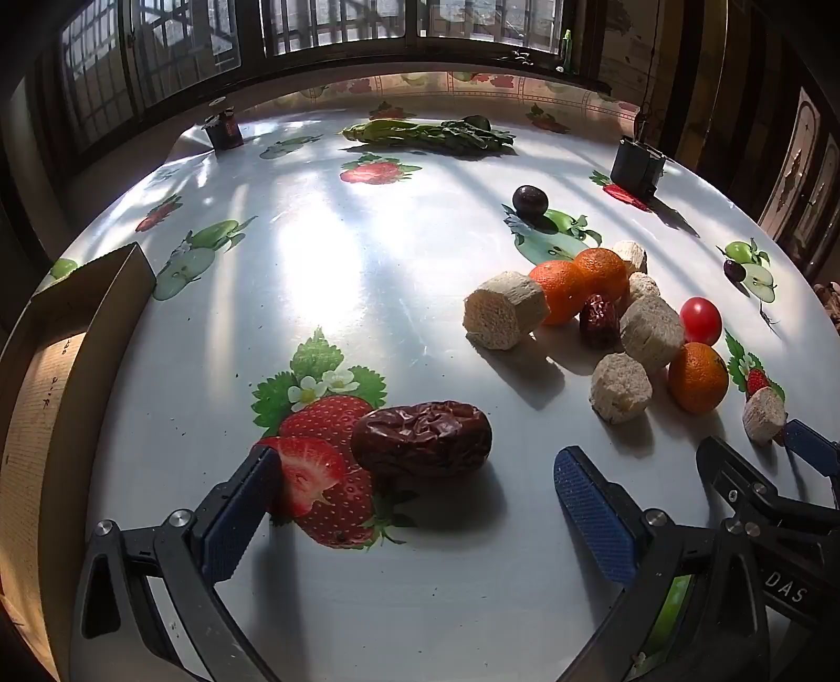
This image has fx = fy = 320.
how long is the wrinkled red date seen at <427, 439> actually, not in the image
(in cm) 4.3 centimetres
